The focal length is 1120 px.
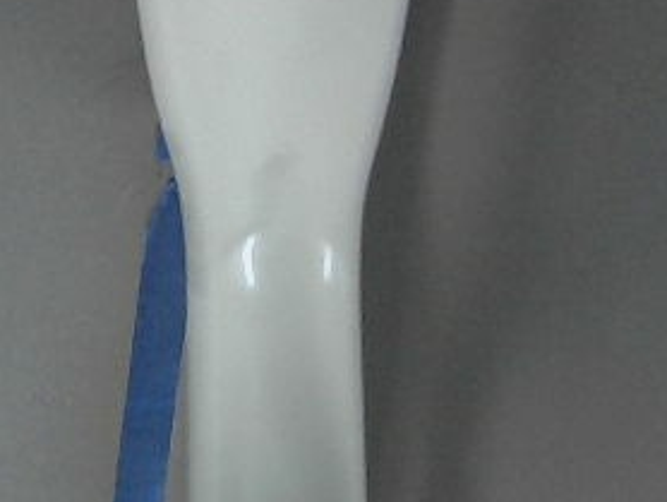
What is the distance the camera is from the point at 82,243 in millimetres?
210

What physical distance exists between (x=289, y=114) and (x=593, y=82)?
0.302ft

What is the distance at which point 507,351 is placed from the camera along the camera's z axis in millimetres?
235

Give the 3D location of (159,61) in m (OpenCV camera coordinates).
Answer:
(-0.025, -0.027, 0.157)

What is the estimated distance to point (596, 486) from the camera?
24.7 centimetres

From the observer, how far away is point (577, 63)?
0.222m

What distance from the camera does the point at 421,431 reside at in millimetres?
235

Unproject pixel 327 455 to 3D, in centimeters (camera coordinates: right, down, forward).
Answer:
(-0.1, 2.7, 15.0)

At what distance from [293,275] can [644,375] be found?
0.383ft

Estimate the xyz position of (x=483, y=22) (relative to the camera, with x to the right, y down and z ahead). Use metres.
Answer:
(0.028, -0.043, 0.216)

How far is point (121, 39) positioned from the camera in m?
0.202

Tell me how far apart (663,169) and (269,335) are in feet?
0.372

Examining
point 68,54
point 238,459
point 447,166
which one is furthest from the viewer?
point 447,166

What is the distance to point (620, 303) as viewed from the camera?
23.8cm

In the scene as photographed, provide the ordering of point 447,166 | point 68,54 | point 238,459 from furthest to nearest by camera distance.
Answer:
point 447,166
point 68,54
point 238,459

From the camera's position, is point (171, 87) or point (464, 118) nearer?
point (171, 87)

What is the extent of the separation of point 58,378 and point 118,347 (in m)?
0.013

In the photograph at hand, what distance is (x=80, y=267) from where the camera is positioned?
0.211 metres

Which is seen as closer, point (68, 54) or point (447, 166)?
point (68, 54)

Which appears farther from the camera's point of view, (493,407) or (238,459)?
(493,407)

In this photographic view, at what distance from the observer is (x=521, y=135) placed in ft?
0.734

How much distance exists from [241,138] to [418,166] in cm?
7.5

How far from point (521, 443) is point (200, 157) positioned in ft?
0.384
